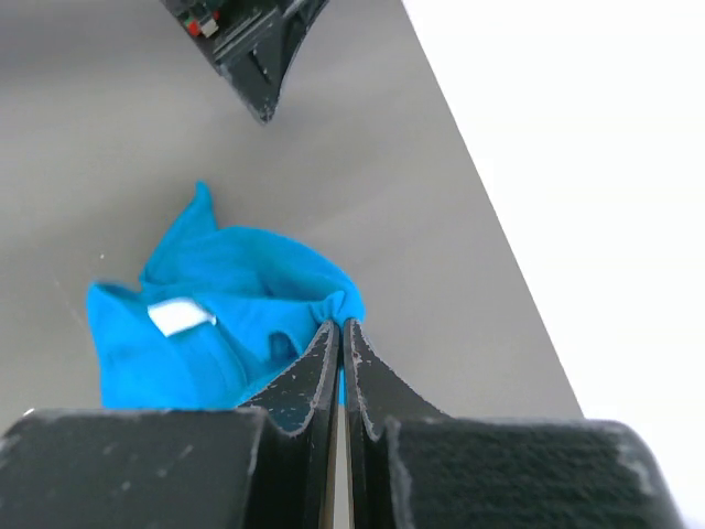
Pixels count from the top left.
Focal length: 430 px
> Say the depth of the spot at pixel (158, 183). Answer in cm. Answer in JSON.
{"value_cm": 42.5}
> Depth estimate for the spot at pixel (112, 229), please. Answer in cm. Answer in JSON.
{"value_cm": 40.3}
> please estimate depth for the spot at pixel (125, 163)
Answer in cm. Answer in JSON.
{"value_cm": 41.3}
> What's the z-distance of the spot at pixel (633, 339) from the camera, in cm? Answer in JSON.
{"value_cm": 54.0}
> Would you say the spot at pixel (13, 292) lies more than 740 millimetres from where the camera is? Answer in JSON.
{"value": false}
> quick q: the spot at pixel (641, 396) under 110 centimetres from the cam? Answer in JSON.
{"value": true}
